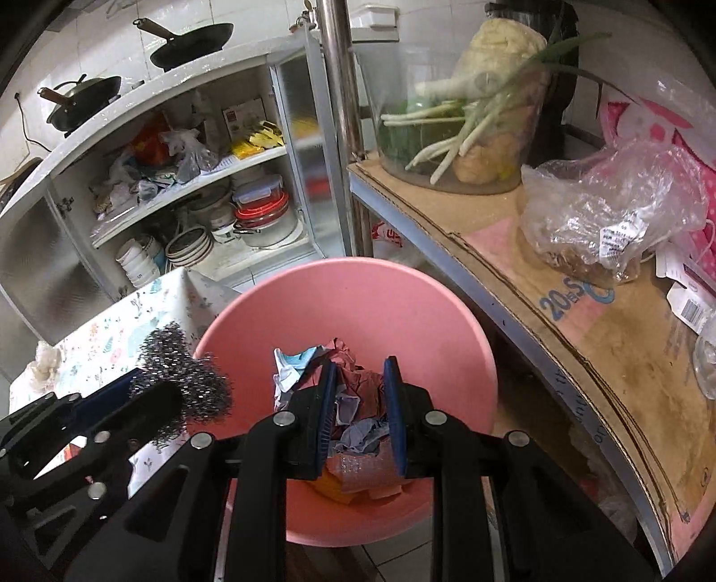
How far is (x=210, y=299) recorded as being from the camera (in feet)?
0.979

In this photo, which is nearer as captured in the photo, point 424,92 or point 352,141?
point 424,92

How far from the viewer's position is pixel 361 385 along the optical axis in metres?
0.124

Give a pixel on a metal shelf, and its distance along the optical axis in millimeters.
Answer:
(560, 287), 161 millimeters

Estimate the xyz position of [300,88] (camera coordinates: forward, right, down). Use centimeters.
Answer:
(42.8, -11.8, -41.0)

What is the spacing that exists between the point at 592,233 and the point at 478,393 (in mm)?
129

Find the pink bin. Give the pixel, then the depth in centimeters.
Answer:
(358, 295), 26.2 centimeters

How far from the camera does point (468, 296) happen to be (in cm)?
22.4

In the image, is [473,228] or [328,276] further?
[328,276]

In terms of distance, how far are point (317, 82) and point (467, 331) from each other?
38.9 centimetres

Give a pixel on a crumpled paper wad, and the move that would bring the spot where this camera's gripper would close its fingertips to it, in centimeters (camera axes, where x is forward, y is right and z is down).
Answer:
[353, 390], offset (-0.6, -0.4, 0.8)

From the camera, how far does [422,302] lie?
0.228m

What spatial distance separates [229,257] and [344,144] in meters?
0.791

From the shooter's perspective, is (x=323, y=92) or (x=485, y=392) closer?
(x=485, y=392)

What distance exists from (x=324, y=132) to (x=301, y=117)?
19.8 cm

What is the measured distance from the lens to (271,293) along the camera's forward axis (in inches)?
9.53

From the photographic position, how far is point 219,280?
90.8 centimetres

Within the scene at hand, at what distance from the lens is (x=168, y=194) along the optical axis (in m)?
0.695

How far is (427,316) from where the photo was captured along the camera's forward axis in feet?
0.750

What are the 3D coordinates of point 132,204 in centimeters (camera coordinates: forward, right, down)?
(66.3, -77.5, -30.7)
